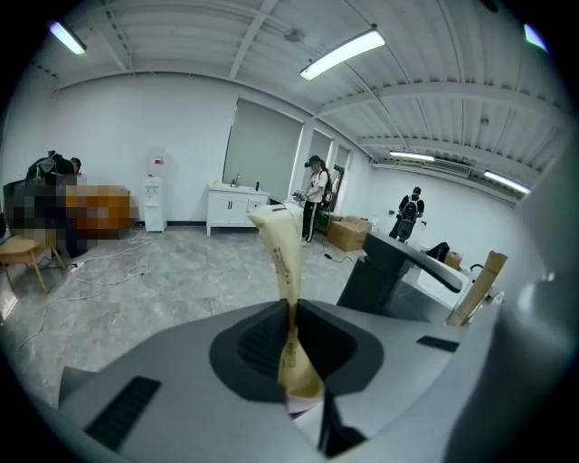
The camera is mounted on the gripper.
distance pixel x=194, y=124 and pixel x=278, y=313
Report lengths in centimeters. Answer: 293.5
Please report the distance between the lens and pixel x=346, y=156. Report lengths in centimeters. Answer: 366.8
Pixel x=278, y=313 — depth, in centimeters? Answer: 9.0
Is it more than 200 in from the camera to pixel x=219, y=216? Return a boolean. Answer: False
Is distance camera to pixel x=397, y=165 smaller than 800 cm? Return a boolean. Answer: True
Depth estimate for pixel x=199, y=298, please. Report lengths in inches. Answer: 37.7
